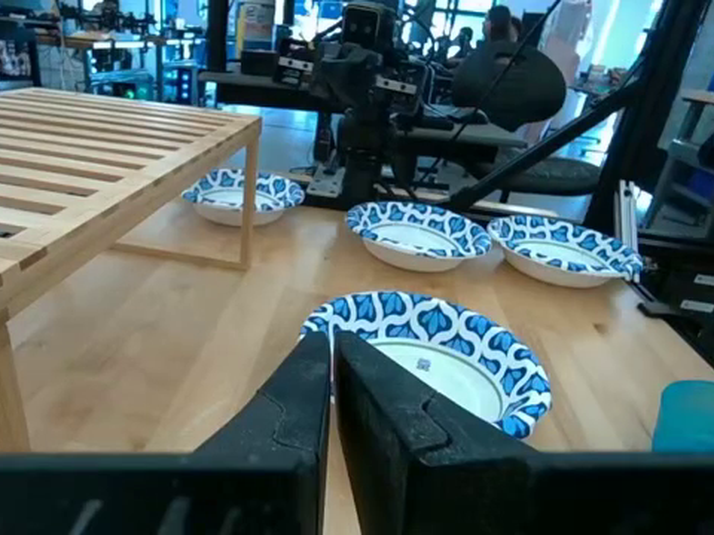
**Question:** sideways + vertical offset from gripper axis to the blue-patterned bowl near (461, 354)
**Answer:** right by 5.2 inches, down by 5.9 inches

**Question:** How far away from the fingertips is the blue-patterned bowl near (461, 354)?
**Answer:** 13.0 inches

